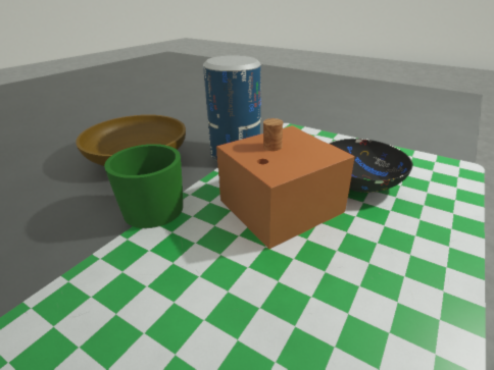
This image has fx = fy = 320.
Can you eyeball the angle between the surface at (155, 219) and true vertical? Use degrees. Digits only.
5

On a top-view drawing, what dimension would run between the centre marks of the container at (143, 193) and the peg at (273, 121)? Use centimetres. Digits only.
12.0

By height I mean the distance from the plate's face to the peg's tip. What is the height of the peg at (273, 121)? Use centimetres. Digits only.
2.5

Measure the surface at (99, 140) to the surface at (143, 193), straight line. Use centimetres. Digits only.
20.5

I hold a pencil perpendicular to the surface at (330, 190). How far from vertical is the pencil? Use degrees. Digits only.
90

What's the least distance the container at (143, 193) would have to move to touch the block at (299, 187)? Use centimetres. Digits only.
3.5

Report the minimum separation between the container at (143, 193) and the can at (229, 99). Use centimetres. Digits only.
7.7

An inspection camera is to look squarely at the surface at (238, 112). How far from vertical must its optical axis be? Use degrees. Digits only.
90

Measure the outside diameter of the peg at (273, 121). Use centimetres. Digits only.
1.8

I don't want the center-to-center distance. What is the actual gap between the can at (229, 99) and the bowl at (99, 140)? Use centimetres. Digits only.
3.1

